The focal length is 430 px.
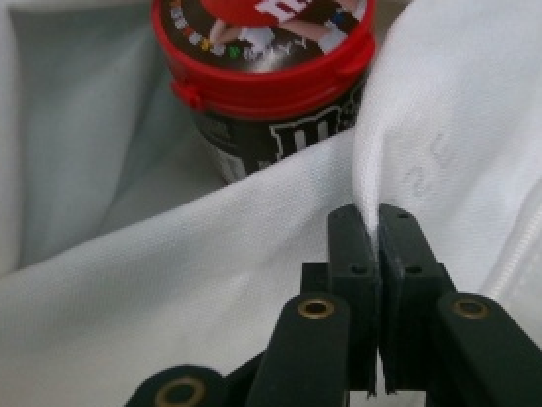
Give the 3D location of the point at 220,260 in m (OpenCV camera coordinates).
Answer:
(-0.013, 0.016, 0.120)

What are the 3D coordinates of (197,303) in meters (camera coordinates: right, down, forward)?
(-0.021, 0.029, 0.125)

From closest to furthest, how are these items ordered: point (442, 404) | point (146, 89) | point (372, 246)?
point (442, 404) → point (372, 246) → point (146, 89)

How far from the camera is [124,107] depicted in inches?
6.94

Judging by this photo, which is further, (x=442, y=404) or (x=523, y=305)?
(x=523, y=305)

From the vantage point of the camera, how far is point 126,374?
0.123 metres

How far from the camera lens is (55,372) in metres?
0.118

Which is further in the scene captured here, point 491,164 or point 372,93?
point 491,164

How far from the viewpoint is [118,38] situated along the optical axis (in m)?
0.165

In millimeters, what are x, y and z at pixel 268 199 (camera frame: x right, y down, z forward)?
(0, -1, 113)

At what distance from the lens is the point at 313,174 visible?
0.112 m

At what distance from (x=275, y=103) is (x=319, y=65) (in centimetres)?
1.6

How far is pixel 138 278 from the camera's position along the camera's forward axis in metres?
0.113

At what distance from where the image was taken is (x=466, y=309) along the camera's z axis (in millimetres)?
68

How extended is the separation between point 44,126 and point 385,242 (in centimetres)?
12.8

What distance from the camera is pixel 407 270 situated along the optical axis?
7.7 cm

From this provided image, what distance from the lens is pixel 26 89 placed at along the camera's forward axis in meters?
0.150

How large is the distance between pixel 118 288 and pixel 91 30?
9.5cm

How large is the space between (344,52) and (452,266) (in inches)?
2.67

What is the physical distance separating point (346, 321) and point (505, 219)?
88 millimetres

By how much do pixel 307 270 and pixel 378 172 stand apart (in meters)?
0.029

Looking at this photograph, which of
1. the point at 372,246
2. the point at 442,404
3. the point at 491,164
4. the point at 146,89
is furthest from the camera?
the point at 146,89

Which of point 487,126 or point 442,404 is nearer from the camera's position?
point 442,404
